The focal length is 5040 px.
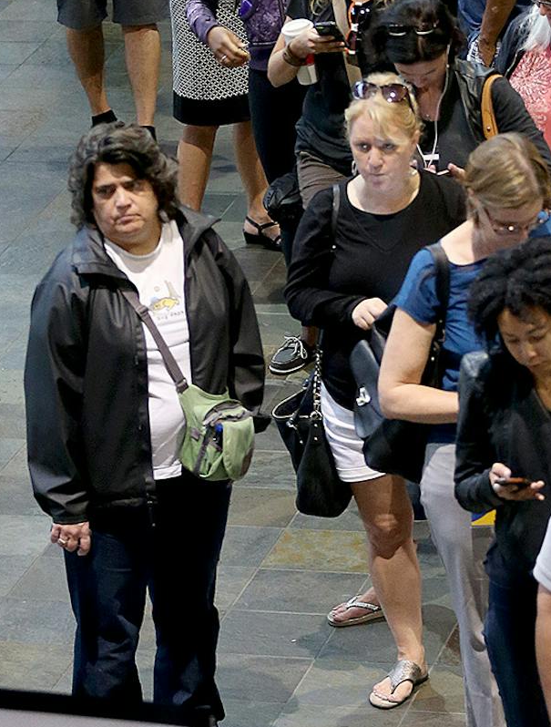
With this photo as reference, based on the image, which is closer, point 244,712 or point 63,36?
point 244,712

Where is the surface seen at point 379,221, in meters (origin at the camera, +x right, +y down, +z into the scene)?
(0.23, -0.32, 11.39)

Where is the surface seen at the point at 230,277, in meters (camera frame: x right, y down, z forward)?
(-0.09, -0.18, 10.61)

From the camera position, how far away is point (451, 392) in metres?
10.4

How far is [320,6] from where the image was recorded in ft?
45.3

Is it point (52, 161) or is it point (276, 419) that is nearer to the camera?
point (276, 419)

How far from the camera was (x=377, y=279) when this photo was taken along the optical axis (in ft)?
37.2

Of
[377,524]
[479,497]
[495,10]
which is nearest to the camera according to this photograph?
[479,497]

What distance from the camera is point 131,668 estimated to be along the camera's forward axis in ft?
35.1

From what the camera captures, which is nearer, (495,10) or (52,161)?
(495,10)

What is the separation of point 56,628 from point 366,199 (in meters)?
1.76

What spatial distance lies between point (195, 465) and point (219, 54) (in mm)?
4897

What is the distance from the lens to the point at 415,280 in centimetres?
1037

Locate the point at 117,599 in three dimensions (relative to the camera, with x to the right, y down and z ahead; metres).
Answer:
(-0.33, 0.49, 10.55)

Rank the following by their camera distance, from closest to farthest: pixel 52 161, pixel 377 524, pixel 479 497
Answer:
1. pixel 479 497
2. pixel 377 524
3. pixel 52 161

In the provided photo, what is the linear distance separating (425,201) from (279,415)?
0.85m

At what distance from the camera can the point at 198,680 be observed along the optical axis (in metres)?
10.9

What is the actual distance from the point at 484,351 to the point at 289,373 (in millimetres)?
5341

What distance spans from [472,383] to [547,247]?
0.35 metres

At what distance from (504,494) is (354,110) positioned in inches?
79.4

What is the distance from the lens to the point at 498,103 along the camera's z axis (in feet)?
40.4

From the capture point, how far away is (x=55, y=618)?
41.7 ft

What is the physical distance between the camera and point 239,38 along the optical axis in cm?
1541
